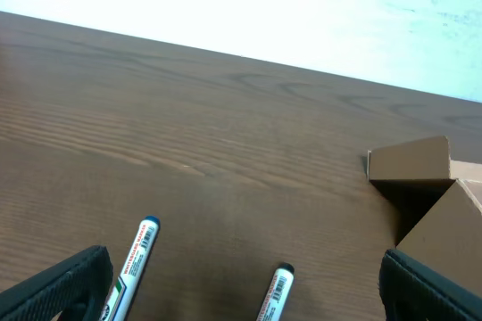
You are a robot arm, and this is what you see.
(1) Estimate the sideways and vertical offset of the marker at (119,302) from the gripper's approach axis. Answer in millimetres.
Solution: To line the gripper up with the marker at (119,302) in its own frame, it should move 87 millimetres left and 106 millimetres down.
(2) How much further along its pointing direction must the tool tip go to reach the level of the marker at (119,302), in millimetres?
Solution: The along-axis distance from the fingertips to the marker at (119,302) works out to 67 millimetres.
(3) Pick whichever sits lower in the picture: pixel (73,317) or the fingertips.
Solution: In the picture, pixel (73,317) appears lower than the fingertips.
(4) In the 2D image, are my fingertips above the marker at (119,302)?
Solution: Yes.
